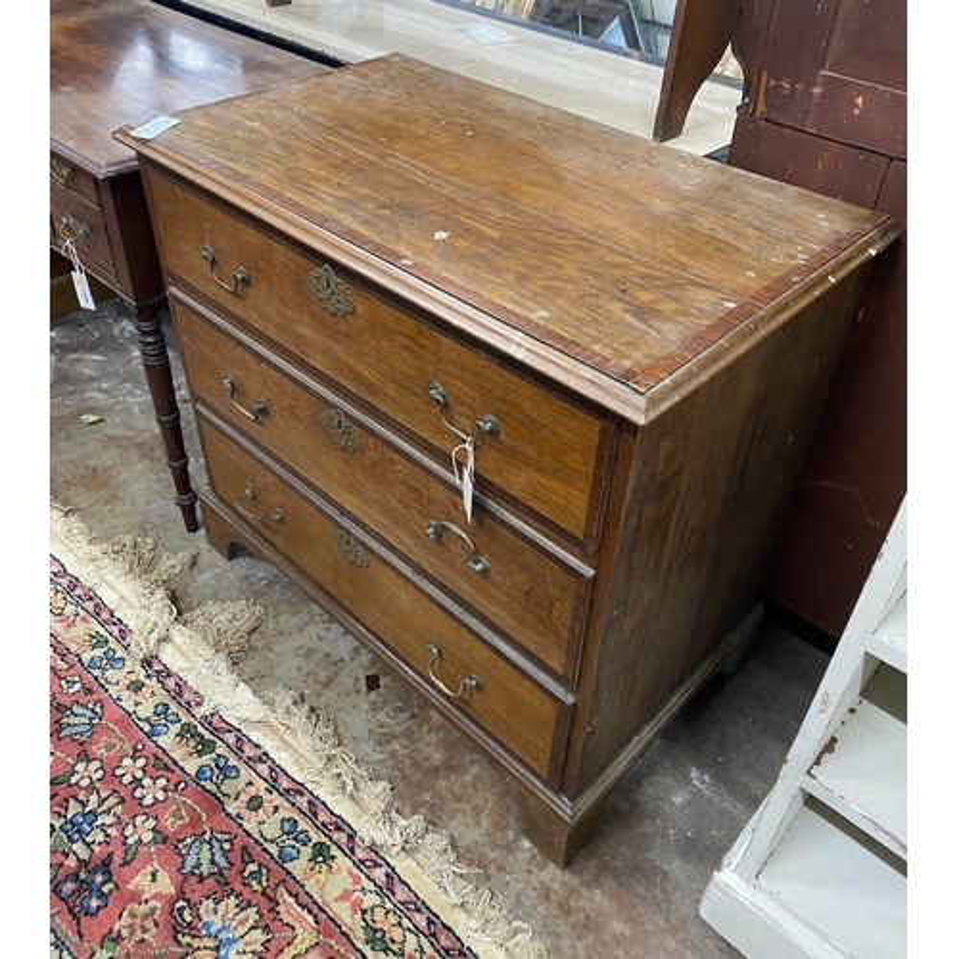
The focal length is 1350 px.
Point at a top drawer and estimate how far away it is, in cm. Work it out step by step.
Position in the image: (394, 359)
Endpoints: (152, 206), (601, 493)
Size in pixels = √((601 − 152)² + (493 − 206)²) = 533 px
Physical size ≈ 56.5 cm
Depth = focal length × physical size / size in pixels = 1350 × 56.5 / 533 = 143.1 cm
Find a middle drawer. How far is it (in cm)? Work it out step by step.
Position in the image: (390, 490)
Endpoints: (171, 305), (582, 631)
Size in pixels = √((582 − 171)² + (631 − 305)²) = 525 px
Physical size ≈ 60.7 cm
Depth = focal length × physical size / size in pixels = 1350 × 60.7 / 525 = 156.1 cm
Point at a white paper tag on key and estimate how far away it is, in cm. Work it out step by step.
Position in the image: (465, 476)
Endpoints: (467, 440), (468, 524)
Size in pixels = √((468 − 467)² + (524 − 440)²) = 84 px
Physical size ≈ 8.8 cm
Depth = focal length × physical size / size in pixels = 1350 × 8.8 / 84 = 141.4 cm
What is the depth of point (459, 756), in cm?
181.9
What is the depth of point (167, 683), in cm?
190.6
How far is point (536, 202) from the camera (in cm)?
144.3
